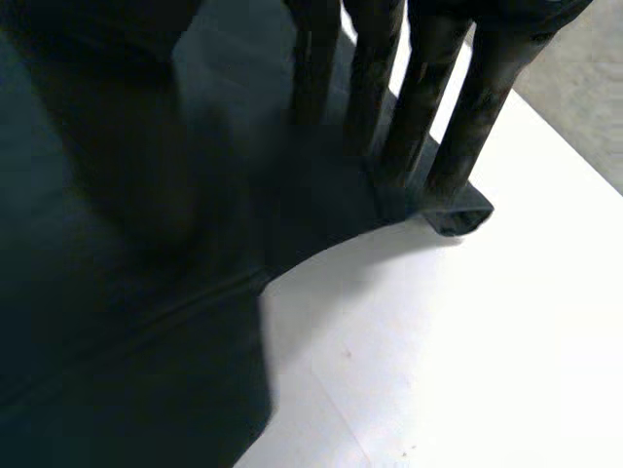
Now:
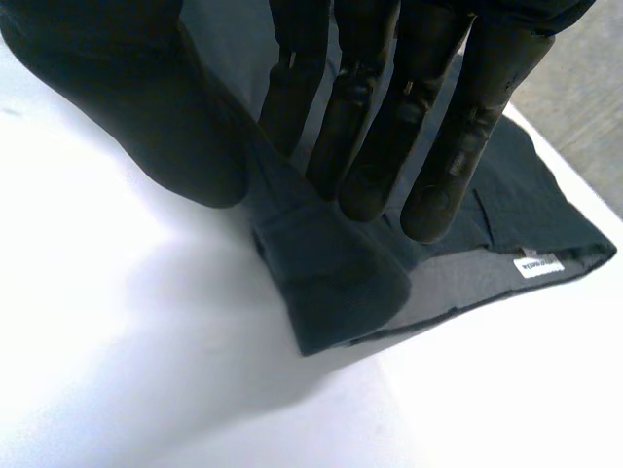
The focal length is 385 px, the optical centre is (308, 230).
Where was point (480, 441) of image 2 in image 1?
[400, 383]
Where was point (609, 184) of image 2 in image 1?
[541, 94]
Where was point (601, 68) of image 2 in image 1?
out of view
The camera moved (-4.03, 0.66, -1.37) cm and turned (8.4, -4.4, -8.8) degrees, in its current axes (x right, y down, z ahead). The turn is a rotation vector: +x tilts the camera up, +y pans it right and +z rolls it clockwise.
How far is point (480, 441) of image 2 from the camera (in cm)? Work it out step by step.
In image 1: (400, 383)
Lens distortion: small
Corrected for the turn = (400, 383) rotated by (-8.4, 4.4, 8.8) degrees = (409, 473)
Disparity in x = 409 - 480 = -71 px
Pixels from centre = 409 - 308 = 101 px
Depth = (focal length * move right - pixels from centre * move ahead) / disparity = (385 * (-4.03) - 101 * (-1.37)) / (-71) = (-1551.55 - (-138.37)) / (-71) = -1413.18 / (-71) = 19.9 cm
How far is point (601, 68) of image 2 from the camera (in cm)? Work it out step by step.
In image 1: out of view, so can't triangulate
Estimated depth ≈ 54.3 cm
